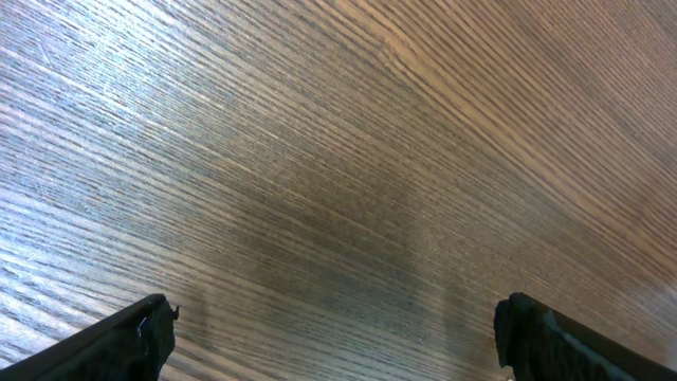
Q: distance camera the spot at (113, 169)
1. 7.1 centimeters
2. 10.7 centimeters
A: 2
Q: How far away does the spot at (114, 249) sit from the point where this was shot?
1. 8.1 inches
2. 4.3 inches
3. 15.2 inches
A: 2
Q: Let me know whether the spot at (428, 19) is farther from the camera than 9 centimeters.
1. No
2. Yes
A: 2
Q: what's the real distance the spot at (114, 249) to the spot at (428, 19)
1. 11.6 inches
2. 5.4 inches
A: 2
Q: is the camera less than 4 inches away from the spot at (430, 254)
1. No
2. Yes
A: 1
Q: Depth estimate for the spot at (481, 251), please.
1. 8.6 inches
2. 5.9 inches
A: 2
